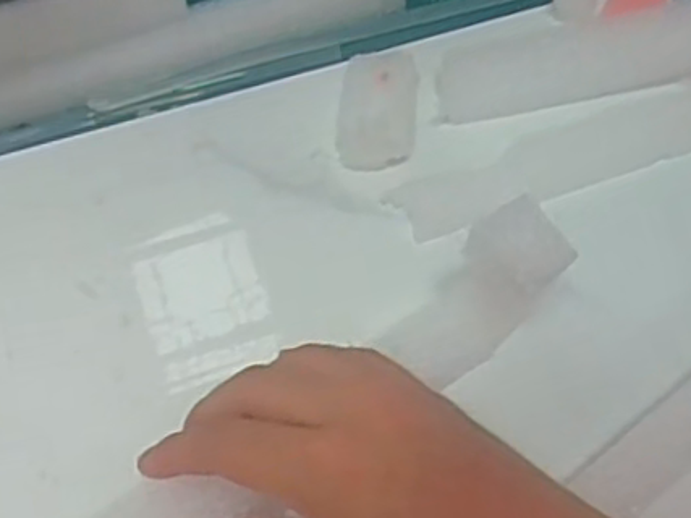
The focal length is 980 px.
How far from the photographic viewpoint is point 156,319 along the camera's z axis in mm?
394

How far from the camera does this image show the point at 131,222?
0.416m

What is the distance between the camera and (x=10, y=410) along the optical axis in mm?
372

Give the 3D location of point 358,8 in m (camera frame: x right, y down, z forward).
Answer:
(0.006, -0.118, 0.466)

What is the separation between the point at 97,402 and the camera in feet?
1.227

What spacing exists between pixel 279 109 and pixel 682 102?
184mm

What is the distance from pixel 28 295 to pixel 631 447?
23.9 cm

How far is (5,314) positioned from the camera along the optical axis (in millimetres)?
392

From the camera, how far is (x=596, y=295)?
0.388 meters

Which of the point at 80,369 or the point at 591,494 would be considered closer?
the point at 591,494

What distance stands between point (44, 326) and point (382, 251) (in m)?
0.137

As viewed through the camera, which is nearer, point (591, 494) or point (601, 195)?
point (591, 494)

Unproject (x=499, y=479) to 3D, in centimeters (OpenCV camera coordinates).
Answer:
(4.5, 6.5, 28.6)

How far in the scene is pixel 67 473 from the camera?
358mm

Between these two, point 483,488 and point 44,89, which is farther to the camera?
point 44,89

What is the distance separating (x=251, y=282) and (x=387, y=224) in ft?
0.202

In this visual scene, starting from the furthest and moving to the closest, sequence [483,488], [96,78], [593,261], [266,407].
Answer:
[96,78]
[593,261]
[266,407]
[483,488]

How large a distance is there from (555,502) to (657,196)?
0.584 ft

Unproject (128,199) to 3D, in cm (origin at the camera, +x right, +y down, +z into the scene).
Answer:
(-9.2, -2.5, 42.1)

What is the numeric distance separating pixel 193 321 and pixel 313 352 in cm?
7.7

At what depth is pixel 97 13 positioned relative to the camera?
17.03 inches

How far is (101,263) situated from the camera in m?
0.406

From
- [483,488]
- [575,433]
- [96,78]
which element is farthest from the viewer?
[96,78]
